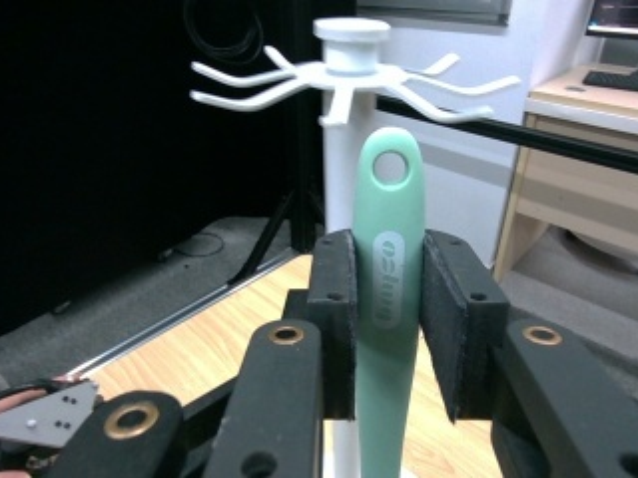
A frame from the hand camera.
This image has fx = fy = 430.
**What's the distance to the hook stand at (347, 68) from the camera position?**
The distance between the camera and the hook stand at (347, 68) comes out to 0.14 m.

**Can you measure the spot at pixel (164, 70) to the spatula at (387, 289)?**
Going straight from the spot at pixel (164, 70) to the spatula at (387, 289) covers 1.51 m.

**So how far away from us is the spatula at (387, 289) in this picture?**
The range from the camera to the spatula at (387, 289) is 0.11 m.

